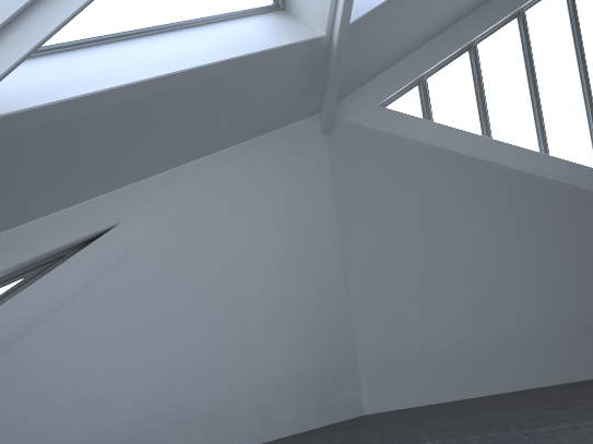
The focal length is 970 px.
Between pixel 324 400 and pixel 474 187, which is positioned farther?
pixel 474 187

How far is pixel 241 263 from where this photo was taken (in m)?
16.4

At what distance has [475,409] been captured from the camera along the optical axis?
16.8 m

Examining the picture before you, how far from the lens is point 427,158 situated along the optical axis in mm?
19792

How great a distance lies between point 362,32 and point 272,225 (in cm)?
415

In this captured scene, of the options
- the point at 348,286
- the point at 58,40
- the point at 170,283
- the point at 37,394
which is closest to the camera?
the point at 37,394

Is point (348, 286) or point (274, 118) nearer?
point (274, 118)

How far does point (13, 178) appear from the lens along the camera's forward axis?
1238 centimetres

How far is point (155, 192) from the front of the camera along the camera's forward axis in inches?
598

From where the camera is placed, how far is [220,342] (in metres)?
15.6

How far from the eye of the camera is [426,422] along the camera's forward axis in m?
15.8

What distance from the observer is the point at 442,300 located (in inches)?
765

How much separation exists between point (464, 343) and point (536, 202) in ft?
11.1

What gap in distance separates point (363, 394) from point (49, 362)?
7.71 metres

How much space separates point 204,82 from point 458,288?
7.44m

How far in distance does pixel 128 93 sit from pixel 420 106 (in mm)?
8756

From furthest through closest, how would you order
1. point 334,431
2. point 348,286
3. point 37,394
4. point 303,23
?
point 348,286 → point 303,23 → point 334,431 → point 37,394

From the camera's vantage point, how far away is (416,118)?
65.2 feet

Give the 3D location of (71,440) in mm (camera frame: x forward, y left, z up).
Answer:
(12793, 2952, -2866)

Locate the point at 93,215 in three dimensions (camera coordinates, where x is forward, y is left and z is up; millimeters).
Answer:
(14086, 2946, 96)

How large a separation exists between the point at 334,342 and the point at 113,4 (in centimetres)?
777

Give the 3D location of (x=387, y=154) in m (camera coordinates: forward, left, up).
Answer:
(19.62, -1.84, 1.38)
